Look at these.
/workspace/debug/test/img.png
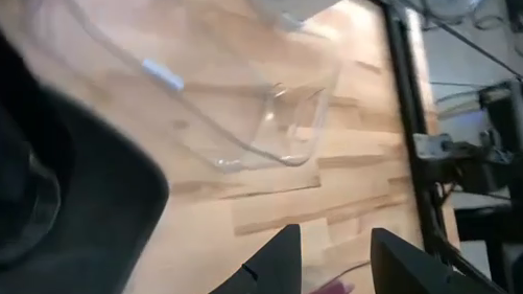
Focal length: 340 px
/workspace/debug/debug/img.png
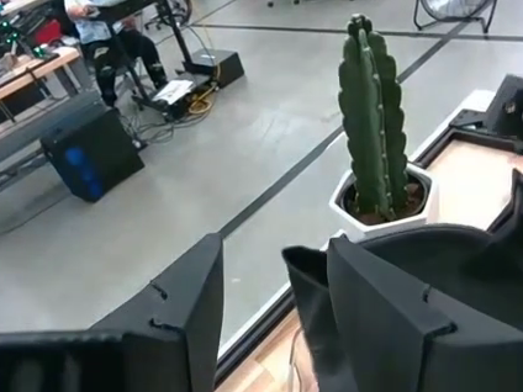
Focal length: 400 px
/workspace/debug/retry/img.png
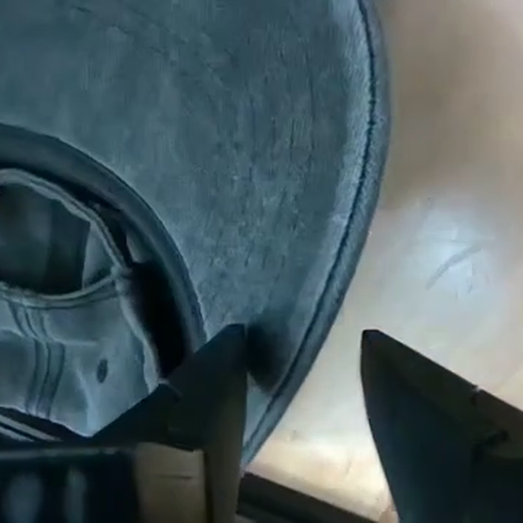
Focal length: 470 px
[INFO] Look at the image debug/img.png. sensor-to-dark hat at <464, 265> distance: 29.7 centimetres
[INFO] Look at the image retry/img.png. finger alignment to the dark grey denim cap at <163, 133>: left 3.8 centimetres, up 4.6 centimetres
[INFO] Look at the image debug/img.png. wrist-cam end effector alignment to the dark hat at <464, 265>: right 15.4 centimetres, down 10.4 centimetres
